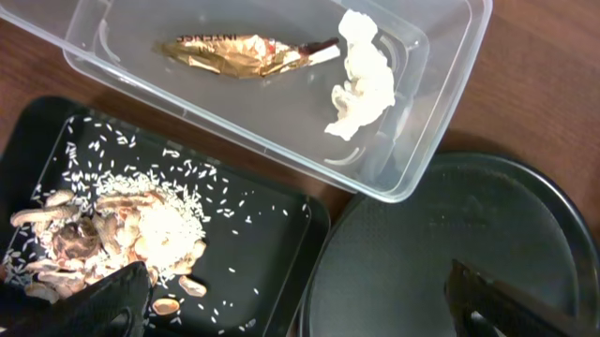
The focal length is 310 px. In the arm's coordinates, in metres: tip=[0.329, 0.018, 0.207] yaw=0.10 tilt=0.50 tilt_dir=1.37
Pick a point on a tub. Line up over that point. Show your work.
Tub: at (431, 140)
Where the gripper would land: (266, 205)
Gap right in the image: about 0.117 m
Gap up in the image: about 0.058 m
Image right, in the arm's axes = (cos(yaw), sin(yaw)) = (cos(0.10), sin(0.10)) = (0.995, 0.100)
Image up, in the arm's axes = (-sin(yaw), cos(yaw)) = (-0.100, 0.995)
Move = gap right * image right + gap up * image up = 0.117 * (0.995, 0.100) + 0.058 * (-0.100, 0.995) = (0.111, 0.069) m
New position = tip + move = (0.329, 0.018) + (0.111, 0.069) = (0.440, 0.087) m
Distance to move = sqrt(0.111^2 + 0.069^2) = 0.131 m
Lined up already (within 0.02 m)? 0.131 >= 0.02, so no
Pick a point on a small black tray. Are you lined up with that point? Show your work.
Small black tray: at (282, 215)
Where the gripper would land: (266, 205)
Gap right in the image: about 0.017 m
Gap up in the image: about -0.011 m
Image right, in the arm's axes = (cos(yaw), sin(yaw)) = (cos(0.10), sin(0.10)) = (0.995, 0.100)
Image up, in the arm's axes = (-sin(yaw), cos(yaw)) = (-0.100, 0.995)
Move = gap right * image right + gap up * image up = 0.017 * (0.995, 0.100) + (-0.011) * (-0.100, 0.995) = (0.018, -0.009) m
New position = tip + move = (0.329, 0.018) + (0.018, -0.009) = (0.347, 0.009) m
Distance to move = sqrt(0.018^2 + (-0.009)^2) = 0.02012 m
Lined up (within 0.02 m)? 0.02012 >= 0.02, so no
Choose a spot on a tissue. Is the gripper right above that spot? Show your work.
Tissue: at (361, 79)
Where the gripper would land: (266, 205)
Gap right in the image: about 0.082 m
Gap up in the image: about 0.118 m
Image right, in the arm's axes = (cos(yaw), sin(yaw)) = (cos(0.10), sin(0.10)) = (0.995, 0.100)
Image up, in the arm's axes = (-sin(yaw), cos(yaw)) = (-0.100, 0.995)
Move = gap right * image right + gap up * image up = 0.082 * (0.995, 0.100) + 0.118 * (-0.100, 0.995) = (0.070, 0.126) m
New position = tip + move = (0.329, 0.018) + (0.070, 0.126) = (0.399, 0.144) m
Distance to move = sqrt(0.070^2 + 0.126^2) = 0.144 m
Lined up (within 0.02 m)? 0.144 >= 0.02, so no
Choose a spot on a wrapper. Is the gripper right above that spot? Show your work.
Wrapper: at (235, 54)
Where the gripper would land: (266, 205)
Gap right in the image: about -0.030 m
Gap up in the image: about 0.141 m
Image right, in the arm's axes = (cos(yaw), sin(yaw)) = (cos(0.10), sin(0.10)) = (0.995, 0.100)
Image up, in the arm's axes = (-sin(yaw), cos(yaw)) = (-0.100, 0.995)
Move = gap right * image right + gap up * image up = -0.030 * (0.995, 0.100) + 0.141 * (-0.100, 0.995) = (-0.044, 0.137) m
New position = tip + move = (0.329, 0.018) + (-0.044, 0.137) = (0.285, 0.155) m
Distance to move = sqrt((-0.044)^2 + 0.137^2) = 0.144 m
Lined up (within 0.02 m)? 0.144 >= 0.02, so no
